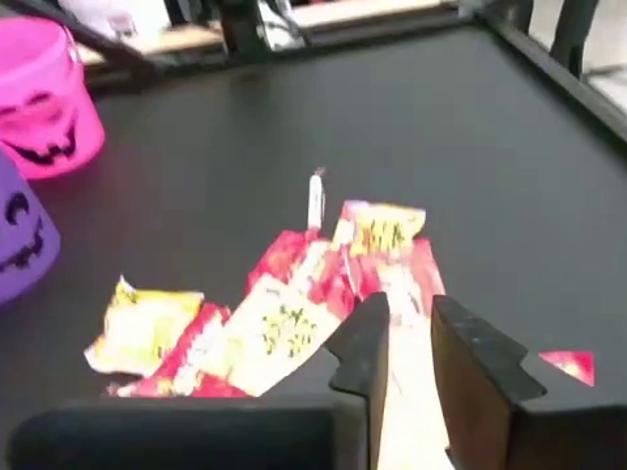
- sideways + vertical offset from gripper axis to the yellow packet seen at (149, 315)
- left: 18.5 cm, down: 11.6 cm
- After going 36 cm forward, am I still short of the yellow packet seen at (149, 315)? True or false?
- false
